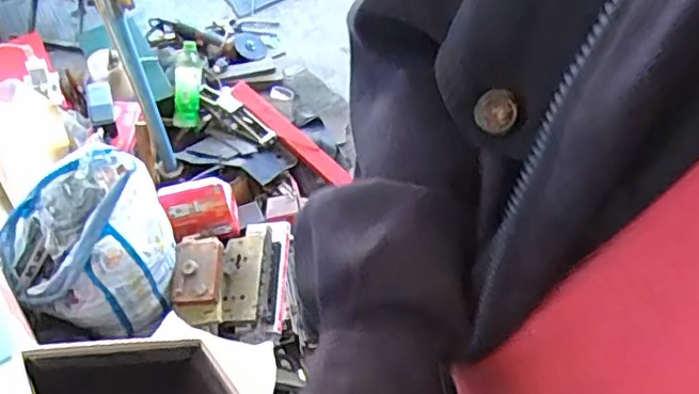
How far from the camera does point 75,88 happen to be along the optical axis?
159.7 cm

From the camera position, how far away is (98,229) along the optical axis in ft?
3.251

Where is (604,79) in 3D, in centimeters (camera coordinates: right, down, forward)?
(7.7, -3.6, 19.9)

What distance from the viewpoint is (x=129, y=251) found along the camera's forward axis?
1048 millimetres

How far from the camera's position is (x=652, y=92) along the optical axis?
187mm

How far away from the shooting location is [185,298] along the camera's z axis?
1176 mm

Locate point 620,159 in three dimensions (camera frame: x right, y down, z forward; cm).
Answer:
(8.5, -1.2, 20.4)

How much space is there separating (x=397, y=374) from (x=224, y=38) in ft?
4.940

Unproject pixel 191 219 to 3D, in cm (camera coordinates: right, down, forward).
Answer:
(-32.5, 4.6, 129.9)

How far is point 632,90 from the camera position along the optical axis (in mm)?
189

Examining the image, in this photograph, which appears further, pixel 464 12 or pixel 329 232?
pixel 329 232

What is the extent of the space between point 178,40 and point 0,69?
42.4 cm

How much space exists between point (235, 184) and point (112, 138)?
0.897 feet

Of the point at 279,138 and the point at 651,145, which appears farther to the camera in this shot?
the point at 279,138

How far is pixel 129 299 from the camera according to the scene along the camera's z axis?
1101mm

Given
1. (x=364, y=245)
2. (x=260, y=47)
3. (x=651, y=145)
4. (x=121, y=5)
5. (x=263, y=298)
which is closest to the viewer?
(x=651, y=145)

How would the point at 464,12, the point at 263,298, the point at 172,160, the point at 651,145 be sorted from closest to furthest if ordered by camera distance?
the point at 651,145 → the point at 464,12 → the point at 263,298 → the point at 172,160

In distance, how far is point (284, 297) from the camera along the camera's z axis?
1.323m

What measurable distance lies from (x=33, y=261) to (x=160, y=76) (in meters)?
0.668

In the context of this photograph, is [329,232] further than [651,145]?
Yes

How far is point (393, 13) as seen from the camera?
0.330 m

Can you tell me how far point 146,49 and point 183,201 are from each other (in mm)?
498

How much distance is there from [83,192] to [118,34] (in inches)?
11.64
